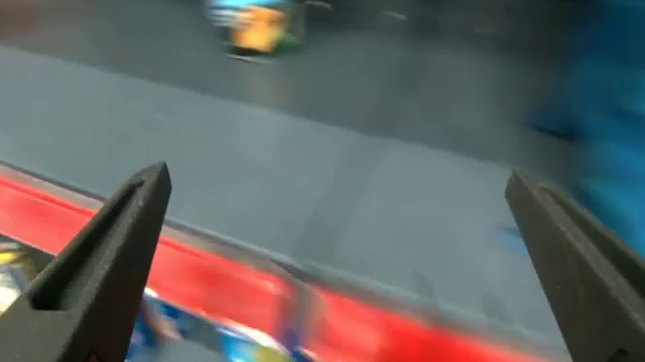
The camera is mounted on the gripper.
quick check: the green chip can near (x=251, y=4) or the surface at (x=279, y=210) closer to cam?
The surface at (x=279, y=210).
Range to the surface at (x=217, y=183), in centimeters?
28.1 cm.
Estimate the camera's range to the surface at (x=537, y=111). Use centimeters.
35.5 cm.
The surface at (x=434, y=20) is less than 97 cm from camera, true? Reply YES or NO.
YES.
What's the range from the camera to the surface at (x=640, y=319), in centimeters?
7.6 cm.
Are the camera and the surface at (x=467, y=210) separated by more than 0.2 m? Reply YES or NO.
YES.
